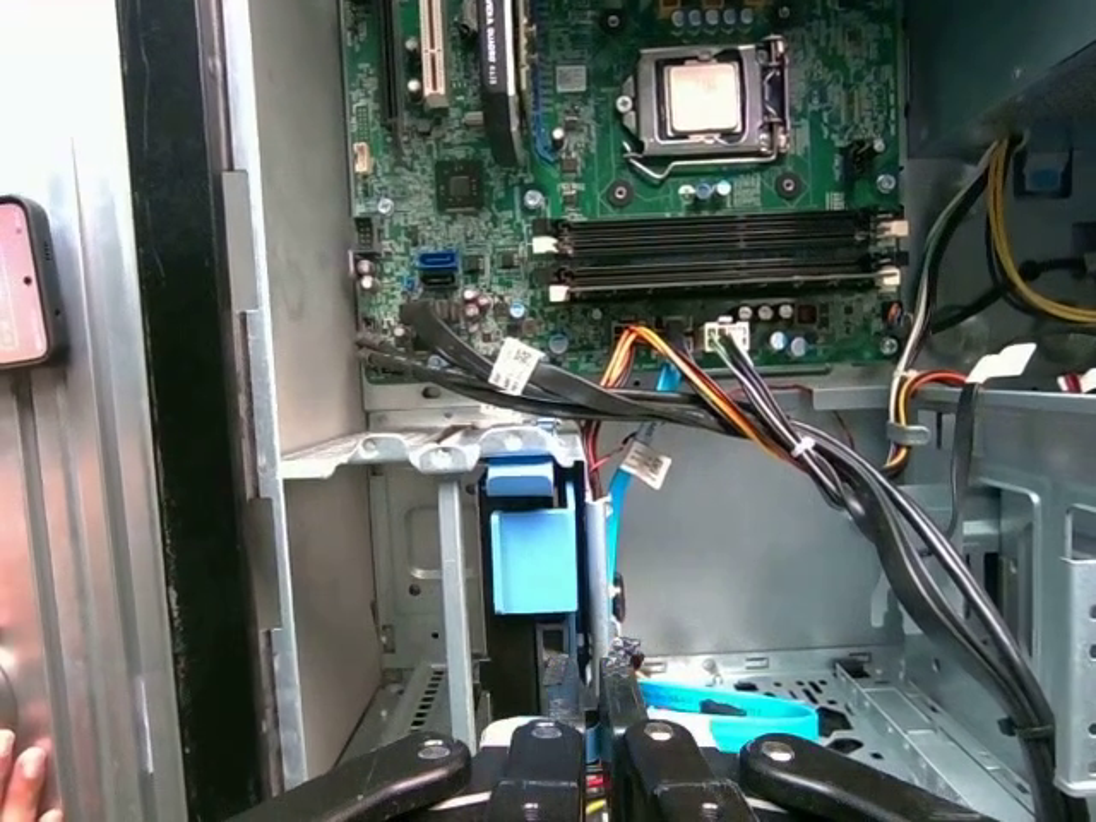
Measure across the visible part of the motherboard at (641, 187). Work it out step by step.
True span ≈ 24.2 cm
Edges: (353, 187), (898, 187)
Span in the image = 898 - 353 = 545 px
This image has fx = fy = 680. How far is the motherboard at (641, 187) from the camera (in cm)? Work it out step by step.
Depth = focal length * true span / span in the image = 680 * 24.2 / 545 = 30.2 cm
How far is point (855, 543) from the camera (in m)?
0.33
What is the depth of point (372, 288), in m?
0.30
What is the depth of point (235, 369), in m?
0.15
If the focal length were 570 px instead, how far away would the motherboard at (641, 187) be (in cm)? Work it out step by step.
Depth = focal length * true span / span in the image = 570 * 24.2 / 545 = 25.3 cm
